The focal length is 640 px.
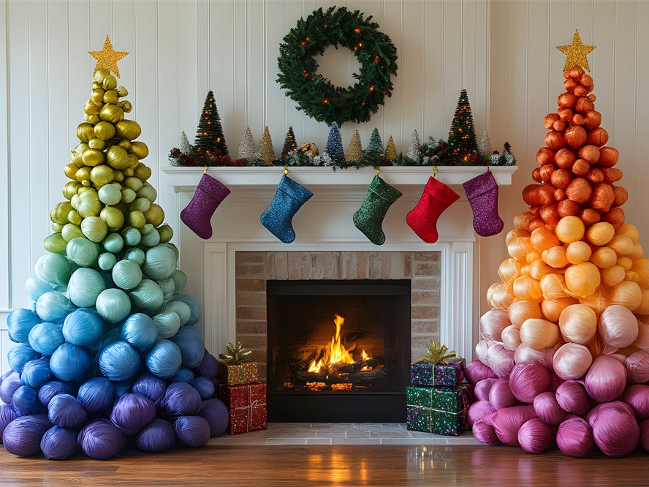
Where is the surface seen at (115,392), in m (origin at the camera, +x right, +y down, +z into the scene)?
(-0.82, 0.59, 2.54)

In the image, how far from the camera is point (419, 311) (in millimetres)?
3052

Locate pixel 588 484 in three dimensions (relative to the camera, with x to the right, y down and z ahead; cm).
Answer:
(91, 83, 218)

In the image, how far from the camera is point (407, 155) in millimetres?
2884

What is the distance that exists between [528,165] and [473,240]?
475 mm

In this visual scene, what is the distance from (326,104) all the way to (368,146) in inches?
10.7

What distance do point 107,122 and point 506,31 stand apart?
1.90 metres

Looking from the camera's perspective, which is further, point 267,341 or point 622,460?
point 267,341

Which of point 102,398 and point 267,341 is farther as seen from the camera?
point 267,341

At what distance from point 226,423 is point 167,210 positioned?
1.05 m

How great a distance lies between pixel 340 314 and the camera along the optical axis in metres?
3.18

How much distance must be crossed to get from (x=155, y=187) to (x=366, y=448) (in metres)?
1.57

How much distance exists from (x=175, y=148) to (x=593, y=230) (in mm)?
1829

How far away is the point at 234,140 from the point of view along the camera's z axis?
9.88 ft

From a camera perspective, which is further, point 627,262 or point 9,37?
point 9,37

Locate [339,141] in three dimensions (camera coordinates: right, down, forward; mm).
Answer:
(67, -454, 2845)

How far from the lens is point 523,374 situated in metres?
2.55

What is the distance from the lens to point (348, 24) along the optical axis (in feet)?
9.57

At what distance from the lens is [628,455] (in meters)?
2.44

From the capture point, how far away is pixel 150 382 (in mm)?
2537

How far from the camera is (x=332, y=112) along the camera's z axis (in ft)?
9.53
